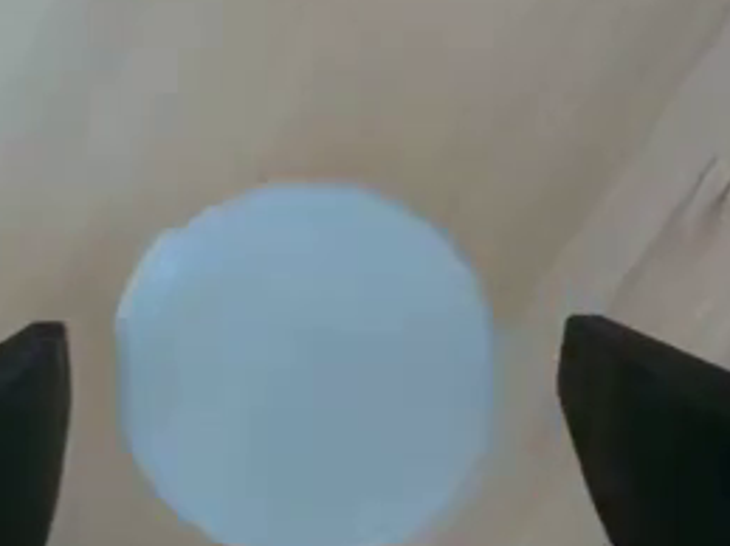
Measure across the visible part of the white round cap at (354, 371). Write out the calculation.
True span ~ 4.3 cm
Edges: (122, 371), (491, 371)
Apparent span = 491 - 122 = 369 px
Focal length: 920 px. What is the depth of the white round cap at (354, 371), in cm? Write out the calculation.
Distance = focal length * true span / apparent span = 920 * 4.3 / 369 = 10.7 cm
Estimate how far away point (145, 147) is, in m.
0.17
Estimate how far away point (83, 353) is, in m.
0.17
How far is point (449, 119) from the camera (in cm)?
17.1
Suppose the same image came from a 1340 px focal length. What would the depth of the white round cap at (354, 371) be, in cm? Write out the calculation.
Distance = focal length * true span / apparent span = 1340 * 4.3 / 369 = 15.6 cm
